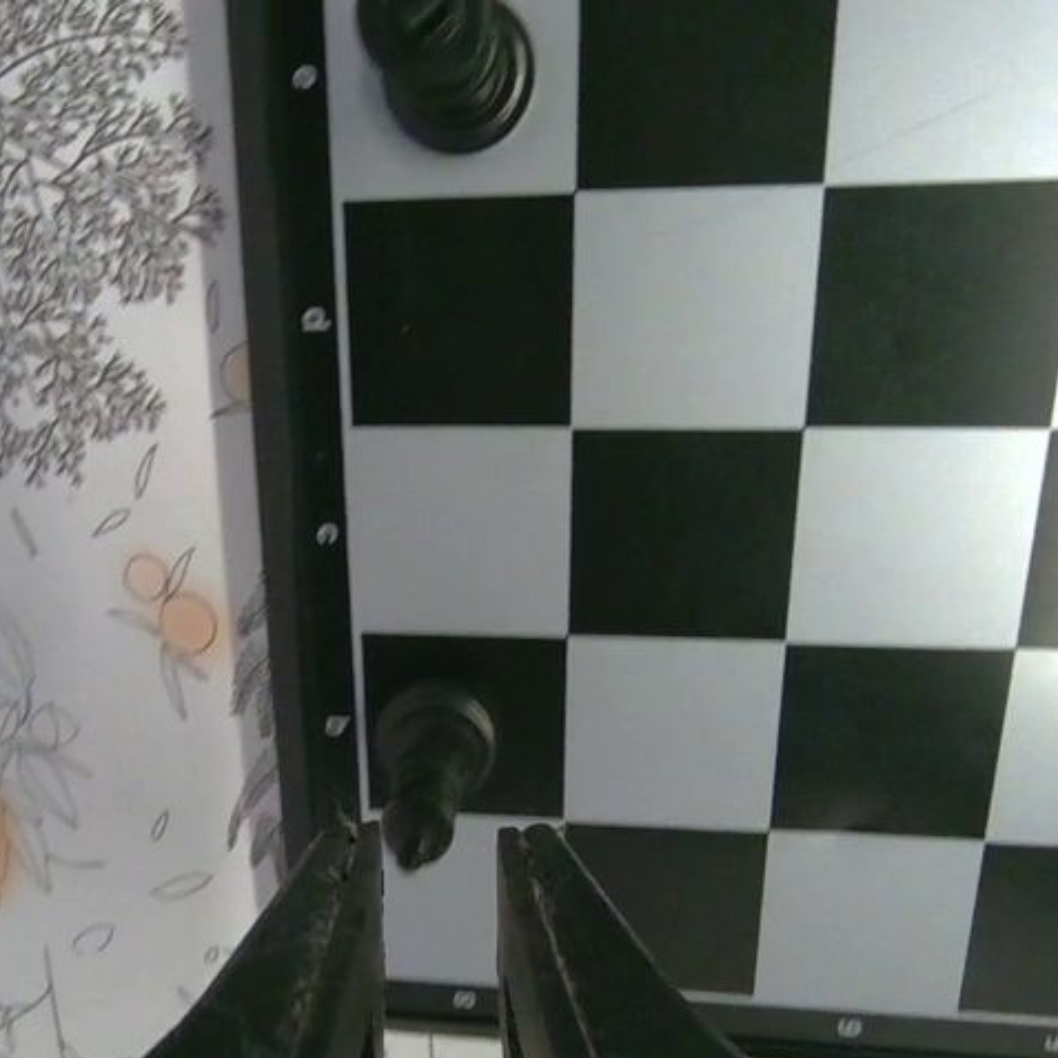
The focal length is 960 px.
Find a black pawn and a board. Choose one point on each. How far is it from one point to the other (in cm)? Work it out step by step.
Black pawn: at (438, 721), depth ~ 14.7 cm
Board: at (835, 349), depth ~ 12.8 cm
Gap in the image plane ~ 7.5 cm
Depth gap = 14.7 - 12.8 = 1.9 cm
Straight-line distance = sqrt(gap in the image plane**2 + depth gap**2) = sqrt(7.5**2 + 1.9**2) = 7.7 cm
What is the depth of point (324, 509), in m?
0.14
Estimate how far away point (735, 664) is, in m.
0.14
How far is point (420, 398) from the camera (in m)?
0.14
